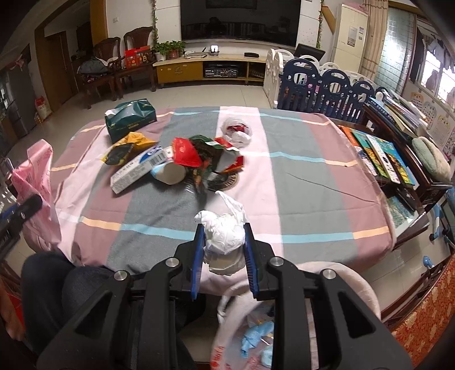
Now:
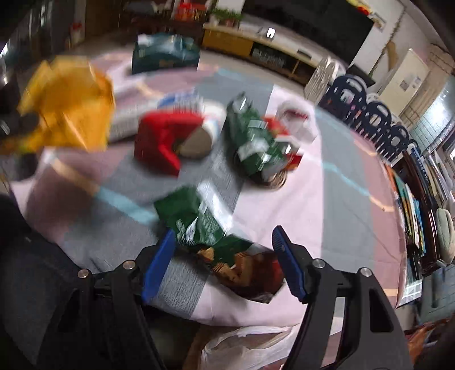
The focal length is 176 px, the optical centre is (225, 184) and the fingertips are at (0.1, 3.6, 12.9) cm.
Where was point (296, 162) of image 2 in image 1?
[240, 164]
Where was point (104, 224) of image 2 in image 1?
[130, 243]
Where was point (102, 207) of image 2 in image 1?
[125, 234]
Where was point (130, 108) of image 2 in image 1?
[122, 168]
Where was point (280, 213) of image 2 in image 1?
[238, 202]
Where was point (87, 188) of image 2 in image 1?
[111, 227]
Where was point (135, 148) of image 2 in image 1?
[134, 193]
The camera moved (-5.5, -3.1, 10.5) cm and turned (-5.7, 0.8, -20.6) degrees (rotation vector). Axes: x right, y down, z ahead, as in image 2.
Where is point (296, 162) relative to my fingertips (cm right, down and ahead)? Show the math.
Same point in image 1: (240, 164)
Lens distortion: small
Without the rotation = (240, 164) rotated by (5.7, -0.8, 20.6) degrees = (247, 153)
Shift in x = 247 - 296 = -49 px
Pixels from centre = 247 - 225 = 22 px
Depth = (focal length * move right - pixels from centre * move ahead) / shift = (176 * (-5.5) - 22 * 10.5) / (-49) = (-968 - 231) / (-49) = -1199 / (-49) = 24.5 cm
Right of the camera: about 10.6 cm
Down from the camera: about -3.3 cm
From the fingertips = (right, down, depth) - fingertips = (10.6, -3.3, 24.5) - (0.1, 3.6, 12.9) = (10.5, -6.9, 11.6) cm
Would closing now pinch that exact spot? no
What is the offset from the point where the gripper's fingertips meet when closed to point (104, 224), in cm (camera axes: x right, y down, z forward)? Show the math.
Same point in image 1: (130, 243)
Lens distortion: too large to triangulate
Depth by eye: about 14.6 cm
Right of the camera: about -12.4 cm
Down from the camera: about 4.1 cm
From the fingertips = (right, down, depth) - fingertips = (-12.4, 4.1, 14.6) - (0.1, 3.6, 12.9) = (-12.5, 0.5, 1.7) cm
Would closing now pinch that exact spot? no
